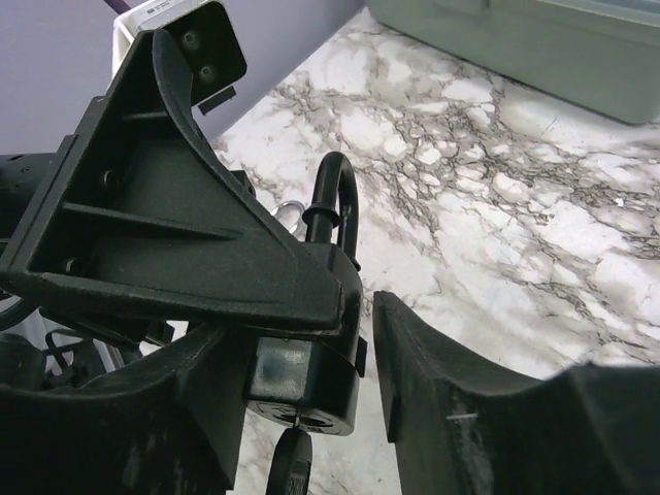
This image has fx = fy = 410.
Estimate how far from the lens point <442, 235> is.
Looks like 36.6cm.
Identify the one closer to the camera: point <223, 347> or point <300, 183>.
Point <223, 347> is closer to the camera.
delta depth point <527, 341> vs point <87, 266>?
18.1cm, approximately.
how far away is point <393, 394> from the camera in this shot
Around 10.3cm.
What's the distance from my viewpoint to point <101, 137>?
Around 12.1cm.
